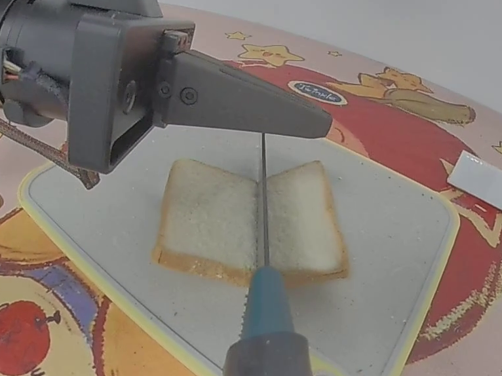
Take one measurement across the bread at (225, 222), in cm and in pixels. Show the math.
Real size ≈ 9.9 cm
Opposite edges: (160, 221), (339, 224)
Size in the image = √((339 - 160)² + (224 - 221)²) = 179 px
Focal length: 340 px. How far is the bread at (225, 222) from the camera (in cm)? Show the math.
Distance from the camera = focal length × real size / size in the image = 340 × 9.9 / 179 = 18.8 cm
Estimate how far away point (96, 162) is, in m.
0.104
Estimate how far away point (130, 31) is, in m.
0.087
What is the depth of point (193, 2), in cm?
53.1
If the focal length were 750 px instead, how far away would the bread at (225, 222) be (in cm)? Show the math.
Distance from the camera = focal length × real size / size in the image = 750 × 9.9 / 179 = 41.5 cm
